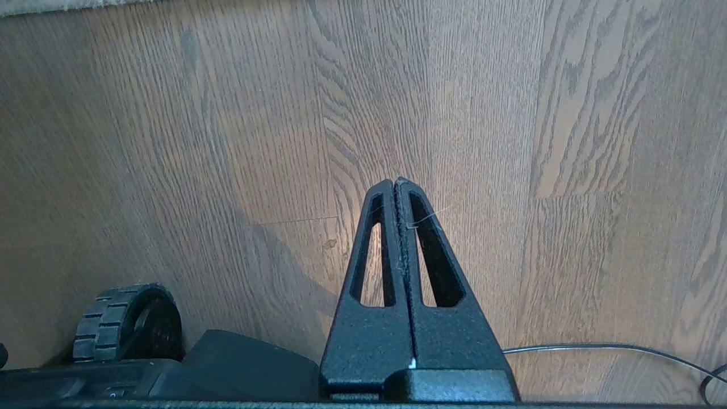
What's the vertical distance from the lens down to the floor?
0.436 metres.
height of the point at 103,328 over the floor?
0.108 metres.
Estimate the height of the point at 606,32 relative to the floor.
0.000 metres.
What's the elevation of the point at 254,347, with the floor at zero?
0.044 metres.
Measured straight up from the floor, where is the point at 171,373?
0.173 metres.
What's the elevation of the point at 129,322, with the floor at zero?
0.092 metres.
